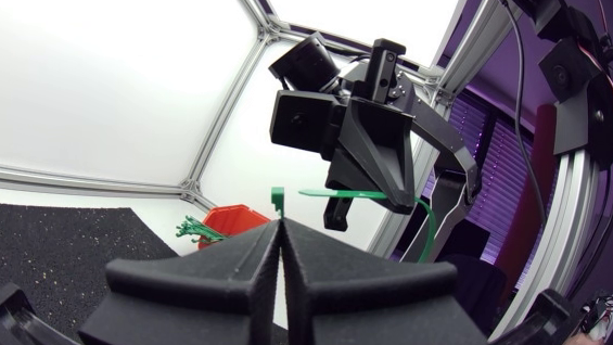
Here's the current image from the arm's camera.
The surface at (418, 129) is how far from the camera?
12.9 inches.
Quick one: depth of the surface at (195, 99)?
29.6 inches.
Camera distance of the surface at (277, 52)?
35.4 inches.
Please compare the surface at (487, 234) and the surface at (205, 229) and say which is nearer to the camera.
The surface at (205, 229).
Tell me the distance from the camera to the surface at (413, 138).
30.6 inches.
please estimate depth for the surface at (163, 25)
19.0 inches.
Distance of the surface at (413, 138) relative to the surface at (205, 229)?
27.3 inches.
